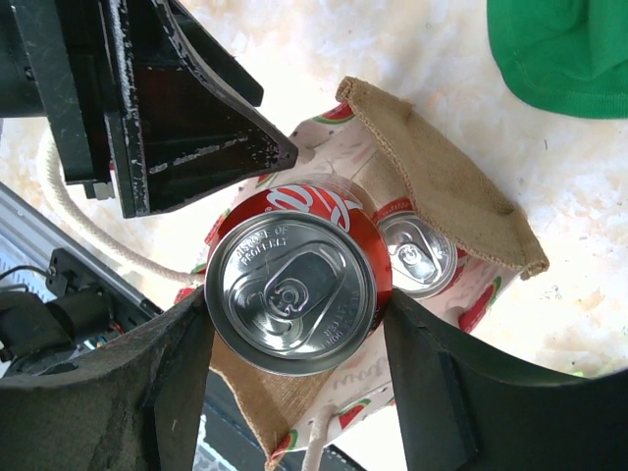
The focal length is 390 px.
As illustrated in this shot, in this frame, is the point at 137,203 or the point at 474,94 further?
the point at 474,94

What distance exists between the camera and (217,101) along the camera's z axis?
14.7cm

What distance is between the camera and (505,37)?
0.276 m

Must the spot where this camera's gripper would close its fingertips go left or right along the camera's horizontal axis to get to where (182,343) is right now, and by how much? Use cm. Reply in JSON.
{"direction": "left", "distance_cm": 3.1}

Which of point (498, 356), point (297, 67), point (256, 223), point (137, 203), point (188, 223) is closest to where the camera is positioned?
point (498, 356)

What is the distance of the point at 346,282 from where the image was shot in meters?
0.123

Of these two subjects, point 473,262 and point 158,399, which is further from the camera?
point 473,262

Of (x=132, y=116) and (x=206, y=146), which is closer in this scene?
(x=132, y=116)

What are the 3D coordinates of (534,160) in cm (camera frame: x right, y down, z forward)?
(16.9, -6.0, 29.2)

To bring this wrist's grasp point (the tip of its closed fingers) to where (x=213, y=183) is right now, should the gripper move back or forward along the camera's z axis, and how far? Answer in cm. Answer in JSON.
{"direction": "forward", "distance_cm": 2.6}

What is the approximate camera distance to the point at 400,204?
22.8 centimetres

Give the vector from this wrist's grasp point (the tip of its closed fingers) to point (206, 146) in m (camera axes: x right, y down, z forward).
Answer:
(-0.041, -0.059, 0.011)

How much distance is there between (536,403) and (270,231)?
0.085m

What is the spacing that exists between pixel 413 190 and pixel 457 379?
11.9cm

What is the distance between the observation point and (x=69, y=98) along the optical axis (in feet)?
0.397

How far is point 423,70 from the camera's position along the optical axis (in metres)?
0.307

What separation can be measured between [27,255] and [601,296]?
2.263ft

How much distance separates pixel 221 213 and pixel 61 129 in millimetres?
283

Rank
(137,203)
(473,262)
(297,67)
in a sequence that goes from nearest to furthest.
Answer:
(137,203)
(473,262)
(297,67)

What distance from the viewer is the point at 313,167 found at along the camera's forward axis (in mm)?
231

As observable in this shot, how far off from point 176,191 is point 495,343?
298 mm

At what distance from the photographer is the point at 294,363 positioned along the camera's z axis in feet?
0.420

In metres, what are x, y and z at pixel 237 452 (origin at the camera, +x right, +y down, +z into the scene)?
(-0.094, 0.264, 0.471)

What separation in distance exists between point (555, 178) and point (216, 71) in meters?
0.255

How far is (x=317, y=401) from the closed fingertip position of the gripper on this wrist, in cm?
16.9

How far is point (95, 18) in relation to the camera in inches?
4.59

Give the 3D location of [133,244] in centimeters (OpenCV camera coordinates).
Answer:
(-22.2, 0.7, 47.2)
